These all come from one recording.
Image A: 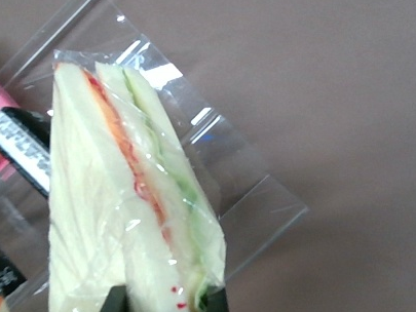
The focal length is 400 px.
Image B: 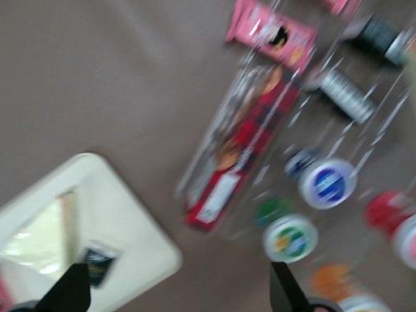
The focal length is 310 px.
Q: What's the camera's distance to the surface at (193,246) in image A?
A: The surface at (193,246) in image A sits 14.3cm from the camera.
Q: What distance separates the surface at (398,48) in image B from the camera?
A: The z-distance from the camera to the surface at (398,48) in image B is 35.0cm.
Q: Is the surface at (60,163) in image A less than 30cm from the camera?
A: Yes
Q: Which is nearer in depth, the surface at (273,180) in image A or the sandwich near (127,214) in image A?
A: When the surface at (273,180) in image A and the sandwich near (127,214) in image A are compared by distance to the camera, the closer is the sandwich near (127,214) in image A.
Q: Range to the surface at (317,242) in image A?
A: The camera sees the surface at (317,242) in image A at a depth of 37.5cm.
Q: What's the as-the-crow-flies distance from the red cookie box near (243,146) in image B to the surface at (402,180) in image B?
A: The direct distance between the red cookie box near (243,146) in image B and the surface at (402,180) in image B works out to 32.6cm.
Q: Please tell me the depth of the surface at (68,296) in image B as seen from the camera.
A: The distance from the camera to the surface at (68,296) in image B is 11.5cm.
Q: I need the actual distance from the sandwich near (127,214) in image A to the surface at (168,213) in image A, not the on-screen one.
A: Going straight from the sandwich near (127,214) in image A to the surface at (168,213) in image A covers 1.5cm.
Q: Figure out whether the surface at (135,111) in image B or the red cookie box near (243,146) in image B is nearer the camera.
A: Checking the red cookie box near (243,146) in image B against the surface at (135,111) in image B, the one with less depth is the red cookie box near (243,146) in image B.
